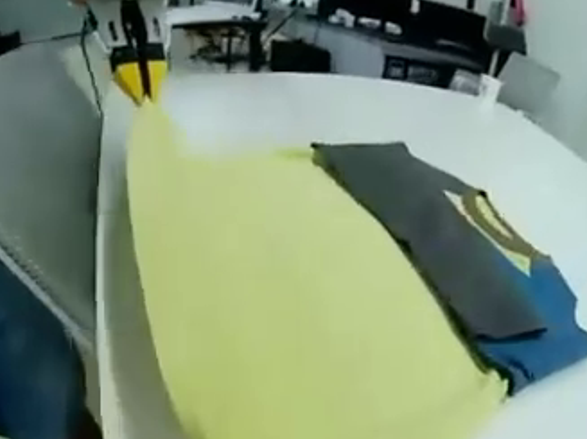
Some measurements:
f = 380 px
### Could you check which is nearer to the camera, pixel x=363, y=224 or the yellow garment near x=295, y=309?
The yellow garment near x=295, y=309.

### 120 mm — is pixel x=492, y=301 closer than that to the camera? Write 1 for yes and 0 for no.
0

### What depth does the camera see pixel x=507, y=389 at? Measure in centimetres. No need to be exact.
21 cm.

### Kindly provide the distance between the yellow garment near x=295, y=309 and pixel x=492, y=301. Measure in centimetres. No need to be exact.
17 cm.

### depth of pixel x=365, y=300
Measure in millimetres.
271 mm.

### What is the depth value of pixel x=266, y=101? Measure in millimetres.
633 mm.

